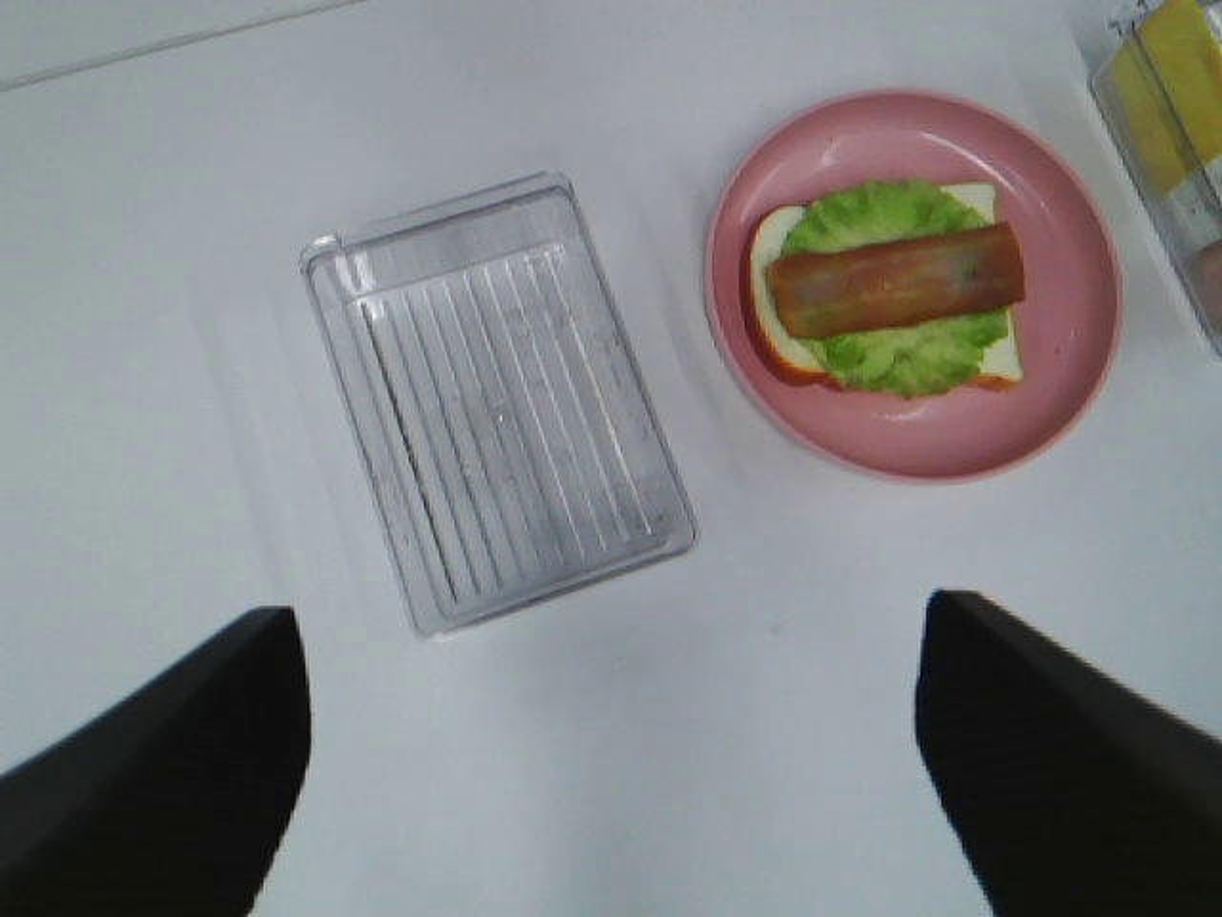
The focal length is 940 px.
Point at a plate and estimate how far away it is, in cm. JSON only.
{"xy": [969, 430], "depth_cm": 47.8}
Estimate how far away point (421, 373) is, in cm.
47.7
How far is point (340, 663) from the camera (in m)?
0.444
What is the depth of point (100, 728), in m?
0.088
